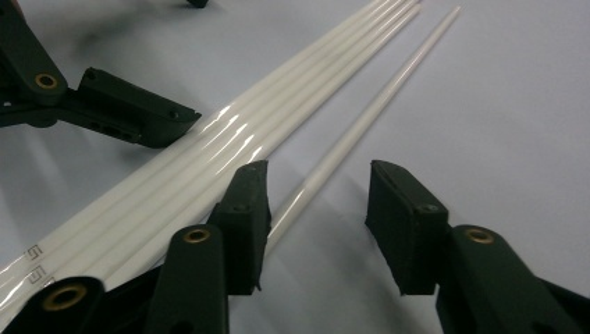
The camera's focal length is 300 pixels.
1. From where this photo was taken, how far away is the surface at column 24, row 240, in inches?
4.5 inches
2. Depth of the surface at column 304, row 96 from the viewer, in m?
0.135 metres
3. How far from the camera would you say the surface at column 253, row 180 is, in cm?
8.3 centimetres
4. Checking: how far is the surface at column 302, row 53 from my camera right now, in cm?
14.8 centimetres
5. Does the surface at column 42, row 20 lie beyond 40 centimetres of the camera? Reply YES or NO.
NO
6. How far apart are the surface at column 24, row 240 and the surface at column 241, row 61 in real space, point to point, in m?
0.117 metres
